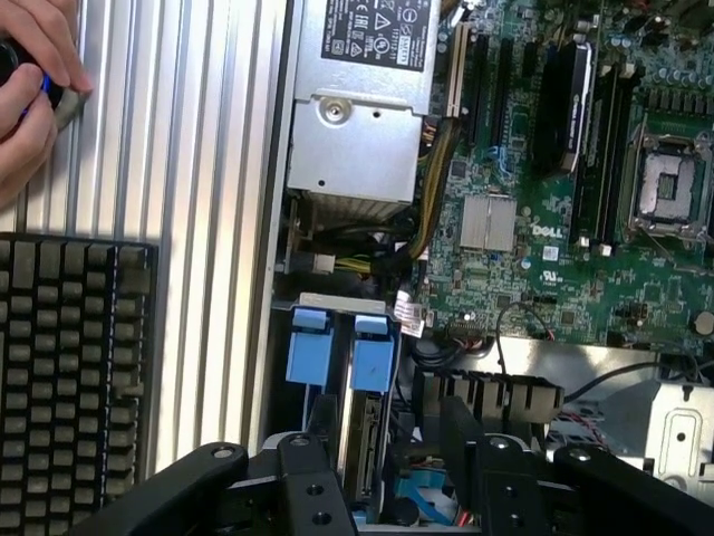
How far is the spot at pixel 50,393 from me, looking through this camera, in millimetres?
Looks like 346 millimetres.

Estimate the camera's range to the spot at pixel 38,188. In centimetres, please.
Depth: 37.1 centimetres.

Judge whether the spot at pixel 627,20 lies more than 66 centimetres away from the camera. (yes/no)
No.

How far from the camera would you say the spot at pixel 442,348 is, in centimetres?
38.3 centimetres.

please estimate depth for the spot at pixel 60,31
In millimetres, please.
Maybe 327 millimetres.

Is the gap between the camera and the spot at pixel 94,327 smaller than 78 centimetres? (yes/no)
Yes.

